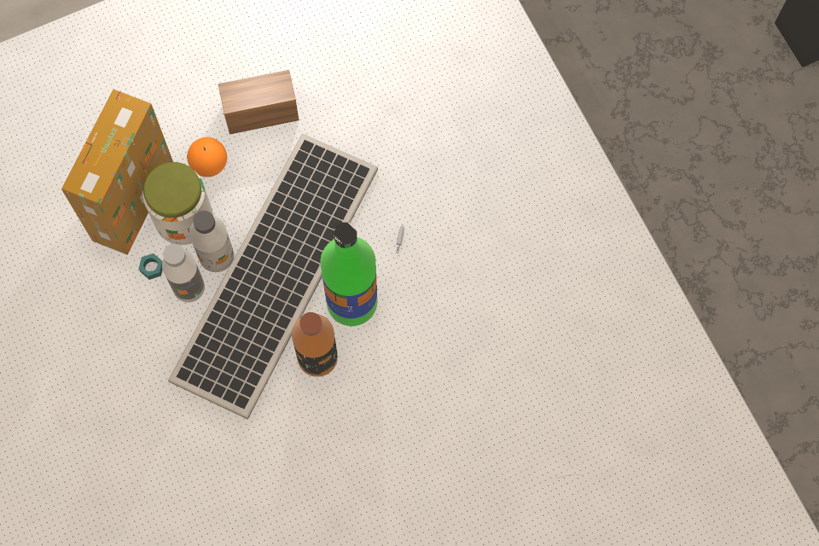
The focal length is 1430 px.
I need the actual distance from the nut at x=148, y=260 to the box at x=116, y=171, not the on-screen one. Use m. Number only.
0.21
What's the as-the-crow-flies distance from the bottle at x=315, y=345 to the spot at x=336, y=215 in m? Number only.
0.27
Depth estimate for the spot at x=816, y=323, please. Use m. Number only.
2.83
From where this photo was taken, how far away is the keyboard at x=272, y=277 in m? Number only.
2.13
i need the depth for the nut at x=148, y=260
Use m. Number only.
2.15
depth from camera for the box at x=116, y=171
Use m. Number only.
1.97
